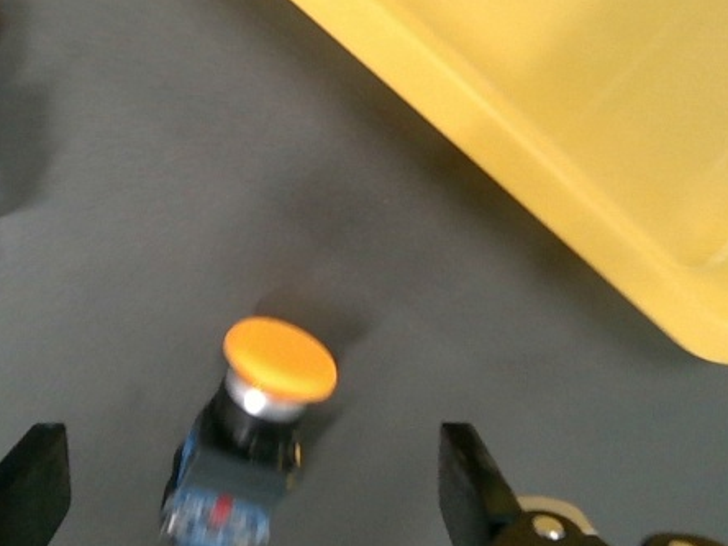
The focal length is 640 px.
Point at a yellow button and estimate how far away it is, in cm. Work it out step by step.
Position in the image: (273, 354)
Edges: (228, 334), (334, 386)
Span in the image = √((334 - 228)² + (386 - 334)²) = 118 px
True span ≈ 3.9 cm
Depth = focal length · true span / span in the image = 640 · 3.9 / 118 = 21.2 cm
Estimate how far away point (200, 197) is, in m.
0.21
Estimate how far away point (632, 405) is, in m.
0.24
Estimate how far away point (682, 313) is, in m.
0.20
